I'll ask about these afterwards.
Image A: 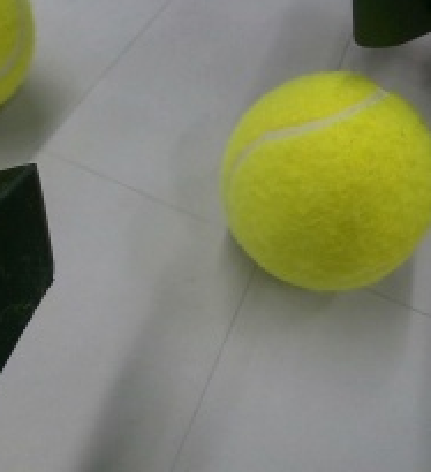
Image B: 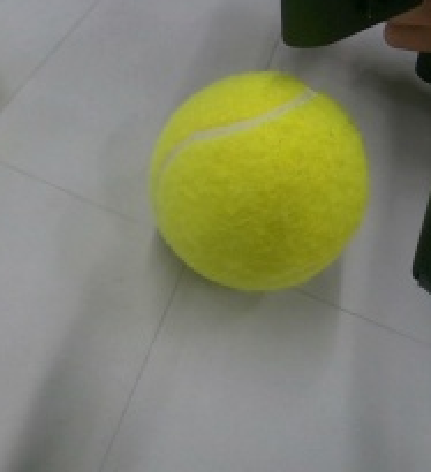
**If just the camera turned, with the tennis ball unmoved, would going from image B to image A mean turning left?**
Yes

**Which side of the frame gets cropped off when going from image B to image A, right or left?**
Right

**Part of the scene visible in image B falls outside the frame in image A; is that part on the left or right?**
Right

